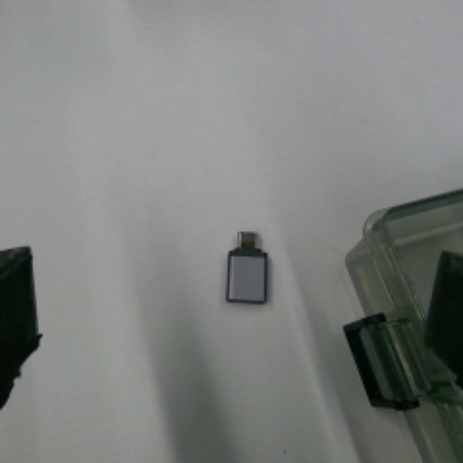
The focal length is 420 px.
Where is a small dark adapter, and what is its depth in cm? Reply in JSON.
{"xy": [247, 274], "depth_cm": 15.1}
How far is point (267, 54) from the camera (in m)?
0.191
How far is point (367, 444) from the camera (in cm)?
13.7
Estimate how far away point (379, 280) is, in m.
0.121
